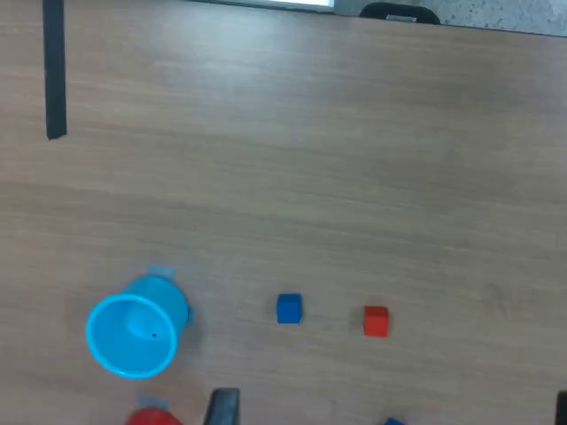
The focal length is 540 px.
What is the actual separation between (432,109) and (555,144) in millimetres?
126

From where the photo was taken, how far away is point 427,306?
0.609 metres

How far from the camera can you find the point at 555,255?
0.577 meters

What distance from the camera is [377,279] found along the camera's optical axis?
0.607 meters

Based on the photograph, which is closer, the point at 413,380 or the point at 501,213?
the point at 501,213

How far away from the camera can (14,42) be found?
1.905 feet

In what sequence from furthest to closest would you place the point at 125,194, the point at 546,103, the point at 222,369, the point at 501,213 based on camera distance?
the point at 222,369 → the point at 125,194 → the point at 501,213 → the point at 546,103

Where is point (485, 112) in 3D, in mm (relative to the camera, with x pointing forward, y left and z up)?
(545, -203, 102)

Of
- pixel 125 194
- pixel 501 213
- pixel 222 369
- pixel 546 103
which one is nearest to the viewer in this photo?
pixel 546 103

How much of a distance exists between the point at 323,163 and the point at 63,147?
0.290 m

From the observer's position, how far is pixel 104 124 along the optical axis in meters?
0.594

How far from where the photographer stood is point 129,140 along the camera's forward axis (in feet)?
1.953

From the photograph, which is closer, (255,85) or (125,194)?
(255,85)

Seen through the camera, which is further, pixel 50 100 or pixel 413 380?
pixel 413 380

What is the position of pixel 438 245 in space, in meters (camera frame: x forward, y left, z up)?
(0.588, -0.169, -0.034)

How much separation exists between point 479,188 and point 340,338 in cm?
23.0

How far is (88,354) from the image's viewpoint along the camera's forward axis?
2.225 feet

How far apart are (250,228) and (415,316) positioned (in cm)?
21.1

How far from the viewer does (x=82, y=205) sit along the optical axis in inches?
24.53

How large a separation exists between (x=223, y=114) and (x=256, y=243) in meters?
0.147

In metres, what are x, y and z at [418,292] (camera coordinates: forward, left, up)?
(0.606, -0.152, -0.087)

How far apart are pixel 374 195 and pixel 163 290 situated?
255 mm

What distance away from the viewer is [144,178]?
606mm
